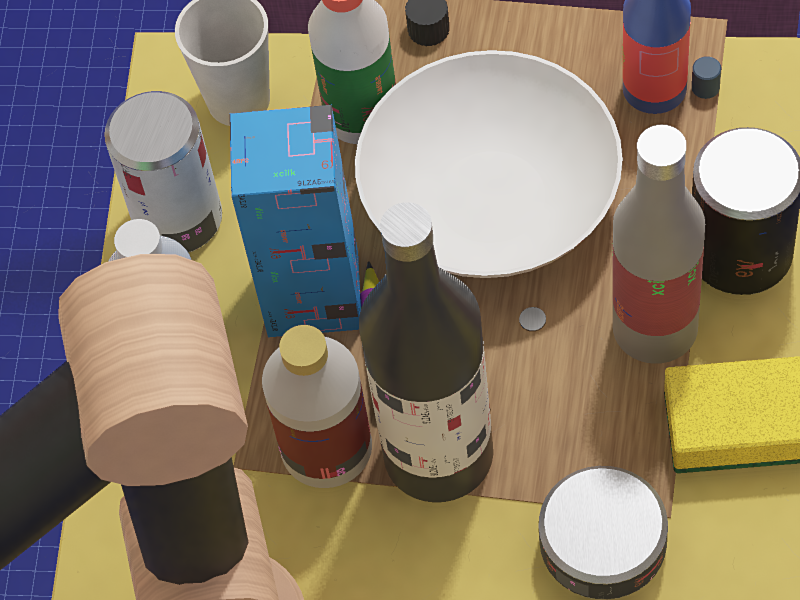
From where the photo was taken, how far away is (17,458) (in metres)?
1.234

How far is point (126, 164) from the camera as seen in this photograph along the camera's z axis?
5.315ft

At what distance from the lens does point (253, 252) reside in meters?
1.576

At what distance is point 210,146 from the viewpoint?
5.792 ft

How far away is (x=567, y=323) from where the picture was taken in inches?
65.60

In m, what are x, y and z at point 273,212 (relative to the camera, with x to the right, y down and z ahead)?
(-0.082, -0.057, 1.534)

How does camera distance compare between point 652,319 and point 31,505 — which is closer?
point 31,505

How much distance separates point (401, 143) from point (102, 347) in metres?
0.558

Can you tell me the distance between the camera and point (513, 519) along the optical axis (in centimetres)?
159.6

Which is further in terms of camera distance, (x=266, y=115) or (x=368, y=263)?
(x=368, y=263)

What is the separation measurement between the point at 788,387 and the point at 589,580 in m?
0.193

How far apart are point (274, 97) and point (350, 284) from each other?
0.225m

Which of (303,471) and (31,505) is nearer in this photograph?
(31,505)

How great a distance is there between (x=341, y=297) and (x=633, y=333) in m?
0.203

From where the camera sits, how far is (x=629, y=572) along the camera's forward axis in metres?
1.533

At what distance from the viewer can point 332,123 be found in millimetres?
1537

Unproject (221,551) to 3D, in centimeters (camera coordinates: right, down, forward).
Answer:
(-10.4, 14.7, 137.8)
